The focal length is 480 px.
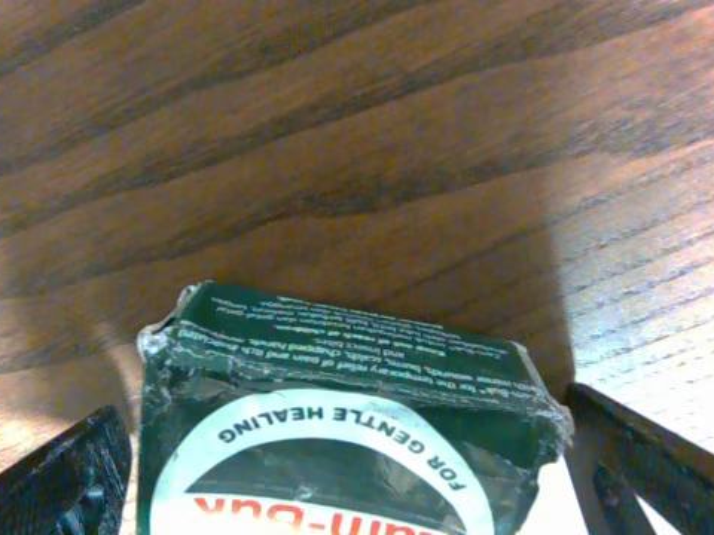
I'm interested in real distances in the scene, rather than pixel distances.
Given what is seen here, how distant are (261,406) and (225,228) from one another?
0.034 meters

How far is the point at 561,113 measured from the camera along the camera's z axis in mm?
82

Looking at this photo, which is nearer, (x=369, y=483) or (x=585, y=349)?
(x=369, y=483)

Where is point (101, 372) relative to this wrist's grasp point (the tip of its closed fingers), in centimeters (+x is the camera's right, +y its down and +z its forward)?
(-4.7, -1.3, 0.1)

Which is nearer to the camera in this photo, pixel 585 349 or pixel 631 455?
pixel 631 455

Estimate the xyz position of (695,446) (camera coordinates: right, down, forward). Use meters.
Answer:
(0.046, 0.024, 0.068)

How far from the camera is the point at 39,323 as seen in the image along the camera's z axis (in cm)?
9.2

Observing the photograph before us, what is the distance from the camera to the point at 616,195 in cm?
8.7

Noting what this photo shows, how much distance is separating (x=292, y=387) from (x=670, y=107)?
0.076 m

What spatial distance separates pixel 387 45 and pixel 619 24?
37 millimetres

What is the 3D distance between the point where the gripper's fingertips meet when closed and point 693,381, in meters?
0.072

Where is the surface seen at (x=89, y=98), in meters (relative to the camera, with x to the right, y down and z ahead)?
(-0.046, -0.029, 0.080)

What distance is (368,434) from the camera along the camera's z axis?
0.070 metres

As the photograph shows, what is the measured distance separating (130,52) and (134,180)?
0.021m

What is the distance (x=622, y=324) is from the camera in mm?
94

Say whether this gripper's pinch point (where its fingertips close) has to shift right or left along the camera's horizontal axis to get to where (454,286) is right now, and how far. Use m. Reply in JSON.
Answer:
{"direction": "right", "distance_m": 0.023}

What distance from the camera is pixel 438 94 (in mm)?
81

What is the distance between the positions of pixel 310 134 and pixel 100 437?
0.062 metres

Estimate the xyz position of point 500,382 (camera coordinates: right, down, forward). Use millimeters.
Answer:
(22, 18, 75)

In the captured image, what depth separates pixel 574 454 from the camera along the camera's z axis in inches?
3.25

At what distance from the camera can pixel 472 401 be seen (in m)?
0.070

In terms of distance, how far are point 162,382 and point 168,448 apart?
0.011 meters

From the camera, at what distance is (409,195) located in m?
0.086

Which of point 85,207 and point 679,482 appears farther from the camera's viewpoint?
point 85,207
